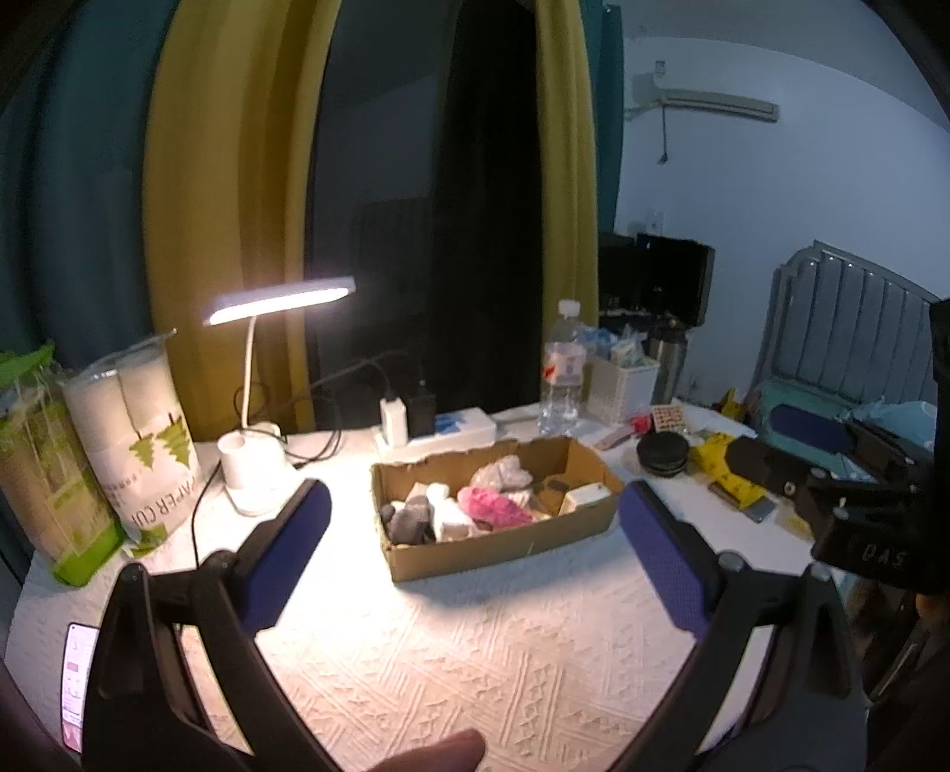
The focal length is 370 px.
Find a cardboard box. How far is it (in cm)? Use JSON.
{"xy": [562, 456], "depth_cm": 47.6}
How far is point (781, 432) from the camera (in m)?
0.162
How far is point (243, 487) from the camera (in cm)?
39.3
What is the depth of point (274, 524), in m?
0.082
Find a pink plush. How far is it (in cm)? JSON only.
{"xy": [483, 505], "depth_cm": 32.8}
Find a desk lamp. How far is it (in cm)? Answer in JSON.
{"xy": [262, 478], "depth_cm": 41.2}
